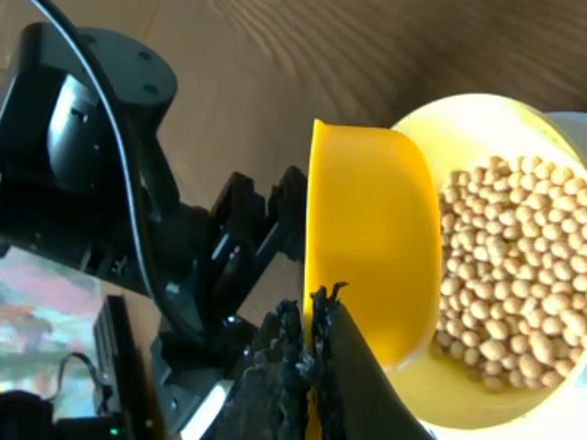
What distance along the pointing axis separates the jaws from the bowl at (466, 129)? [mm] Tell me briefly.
124 millimeters.

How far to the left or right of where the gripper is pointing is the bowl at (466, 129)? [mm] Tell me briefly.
It's 71 millimeters right.

